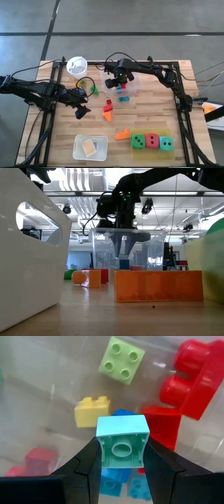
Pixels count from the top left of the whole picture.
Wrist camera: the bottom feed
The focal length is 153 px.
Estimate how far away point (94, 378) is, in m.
0.162
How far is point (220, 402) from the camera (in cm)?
15.8
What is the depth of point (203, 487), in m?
0.046
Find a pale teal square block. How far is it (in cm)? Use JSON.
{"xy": [122, 441], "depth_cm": 9.5}
